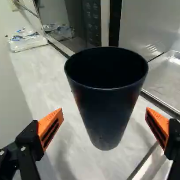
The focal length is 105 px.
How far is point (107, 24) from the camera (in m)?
0.188
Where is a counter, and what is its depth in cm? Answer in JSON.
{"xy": [38, 76], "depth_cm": 38.2}
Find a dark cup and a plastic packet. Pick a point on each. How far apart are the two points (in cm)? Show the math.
Dark cup: at (106, 96), depth ≈ 9.0 cm
Plastic packet: at (27, 39), depth ≈ 54.8 cm
Gap across the image ≈ 48.1 cm
Depth gap = 54.8 - 9.0 = 45.8 cm
Straight-line distance = √(gap across the image² + depth gap²) = √(48.1² + 45.8²) = 66.4 cm
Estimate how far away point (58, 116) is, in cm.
16.7
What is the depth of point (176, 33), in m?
0.446
